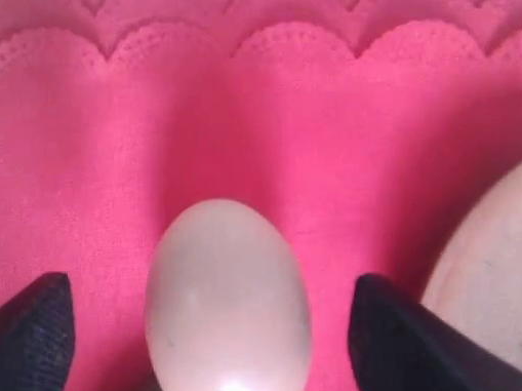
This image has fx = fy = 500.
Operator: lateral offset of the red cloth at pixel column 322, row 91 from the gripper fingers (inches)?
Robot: 1.3 right
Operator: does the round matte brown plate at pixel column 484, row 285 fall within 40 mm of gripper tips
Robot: No
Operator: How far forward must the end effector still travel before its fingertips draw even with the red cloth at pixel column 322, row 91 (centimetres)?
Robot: 4.7
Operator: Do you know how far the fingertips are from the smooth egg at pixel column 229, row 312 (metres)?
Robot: 0.013
